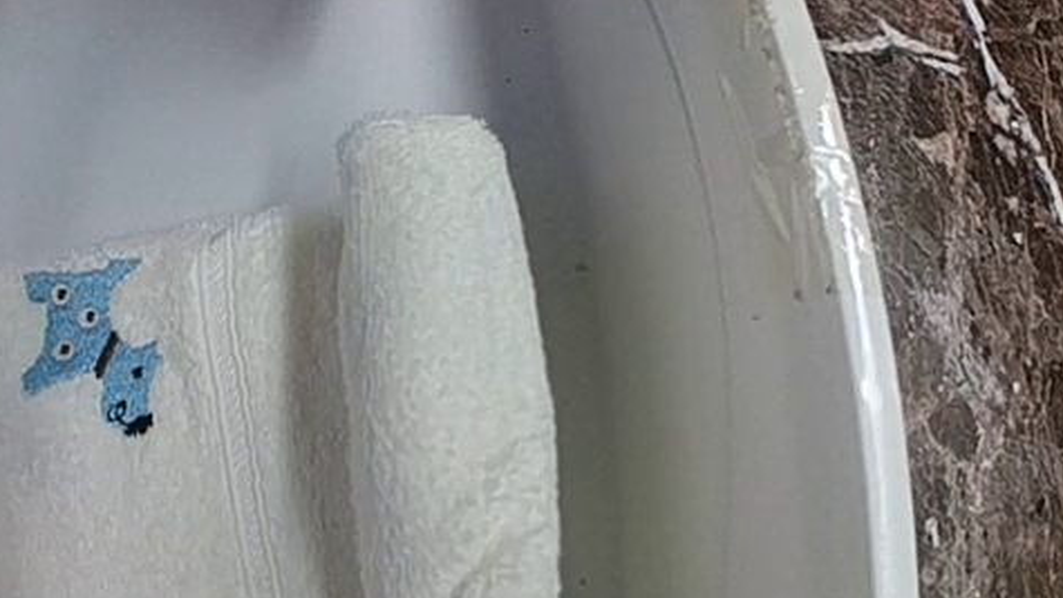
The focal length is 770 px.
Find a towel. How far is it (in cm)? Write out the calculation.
Location: (439, 341)
Edges: (355, 474), (553, 451)
Span in pixels = √((553 − 355)² + (474 − 451)²) = 199 px
Physical span ≈ 3.6 cm
Distance from the camera = focal length × physical span ÷ span in pixels = 770 × 3.6 ÷ 199 = 13.9 cm
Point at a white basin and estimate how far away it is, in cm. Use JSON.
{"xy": [92, 57], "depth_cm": 18.5}
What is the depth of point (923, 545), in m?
0.182
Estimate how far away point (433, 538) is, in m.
0.130
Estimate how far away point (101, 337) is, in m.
0.159
